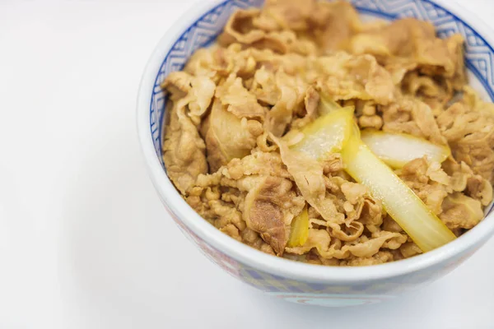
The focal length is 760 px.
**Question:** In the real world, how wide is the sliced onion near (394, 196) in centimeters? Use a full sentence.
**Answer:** The estimated width of the sliced onion near (394, 196) is 1.3 cm.

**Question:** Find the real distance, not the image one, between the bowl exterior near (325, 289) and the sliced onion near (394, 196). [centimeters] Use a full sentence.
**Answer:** The real-world distance between the bowl exterior near (325, 289) and the sliced onion near (394, 196) is approximately 5.1 cm.

